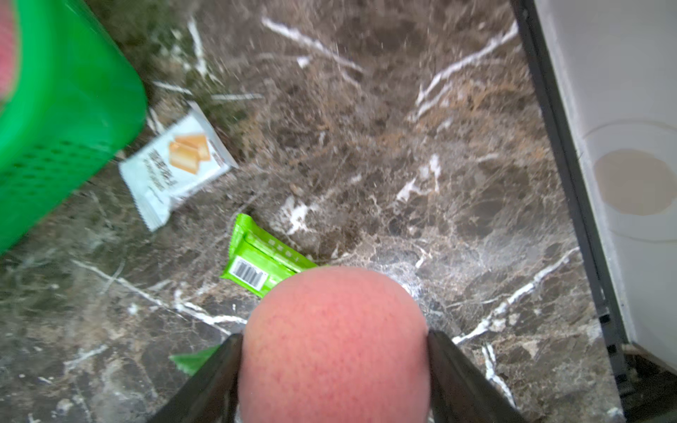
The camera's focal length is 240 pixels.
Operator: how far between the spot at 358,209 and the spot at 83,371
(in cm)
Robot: 27.6 centimeters
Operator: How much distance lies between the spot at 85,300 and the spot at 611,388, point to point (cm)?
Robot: 46.0 centimeters
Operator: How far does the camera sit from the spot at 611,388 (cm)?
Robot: 20.5 centimeters
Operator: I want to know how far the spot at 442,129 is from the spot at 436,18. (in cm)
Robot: 7.7 centimeters
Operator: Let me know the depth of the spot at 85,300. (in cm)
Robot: 20.3 centimeters
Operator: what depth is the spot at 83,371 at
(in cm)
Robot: 20.8 centimeters
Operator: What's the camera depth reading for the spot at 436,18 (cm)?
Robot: 18.0 centimeters
